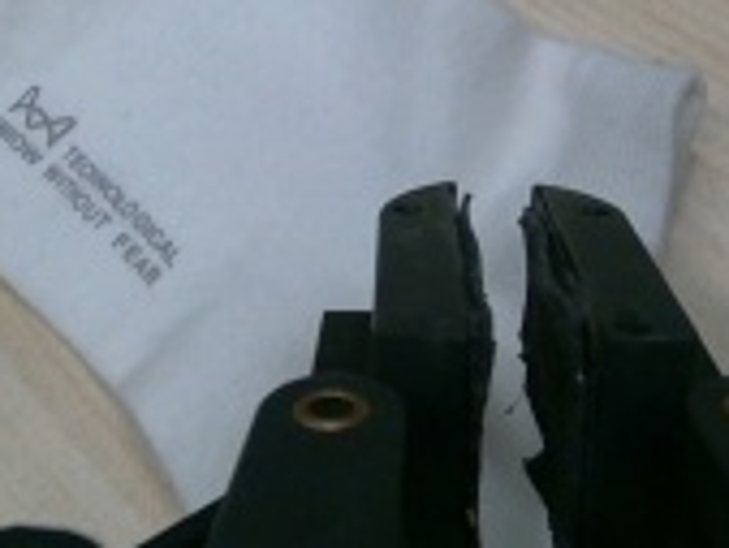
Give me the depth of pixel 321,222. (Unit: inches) 5.5 inches
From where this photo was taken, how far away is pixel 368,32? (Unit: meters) 0.151 meters
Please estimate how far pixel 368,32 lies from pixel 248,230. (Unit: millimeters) 38 millimeters
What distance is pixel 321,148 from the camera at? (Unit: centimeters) 14.5 centimeters
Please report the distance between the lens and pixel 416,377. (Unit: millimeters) 75 millimeters
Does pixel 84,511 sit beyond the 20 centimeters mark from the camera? no
